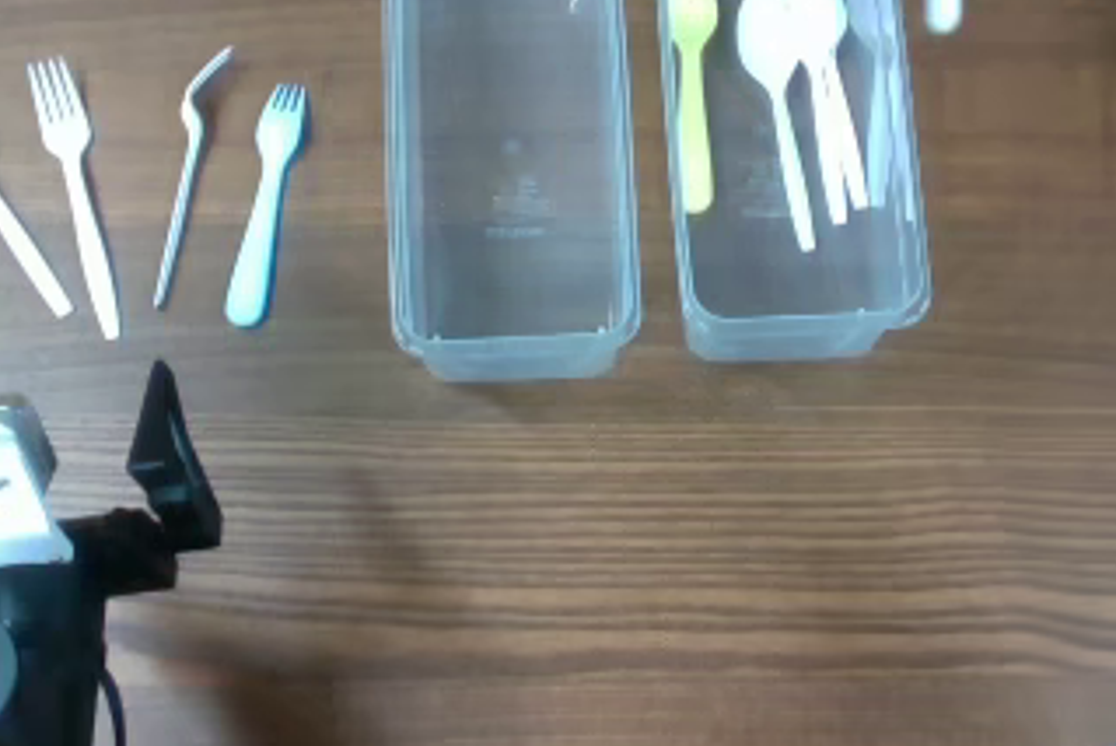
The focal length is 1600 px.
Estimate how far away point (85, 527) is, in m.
0.683
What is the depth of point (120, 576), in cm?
71.8
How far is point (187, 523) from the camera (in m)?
0.724
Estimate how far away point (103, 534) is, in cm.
68.1
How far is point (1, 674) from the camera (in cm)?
58.3
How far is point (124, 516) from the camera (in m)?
0.685
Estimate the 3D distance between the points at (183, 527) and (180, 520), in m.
0.007
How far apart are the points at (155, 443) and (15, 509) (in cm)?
6.6
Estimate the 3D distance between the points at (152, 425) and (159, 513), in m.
0.039
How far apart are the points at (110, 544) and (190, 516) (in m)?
0.041
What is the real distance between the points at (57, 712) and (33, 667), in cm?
3.3
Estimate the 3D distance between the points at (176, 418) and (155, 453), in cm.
5.5
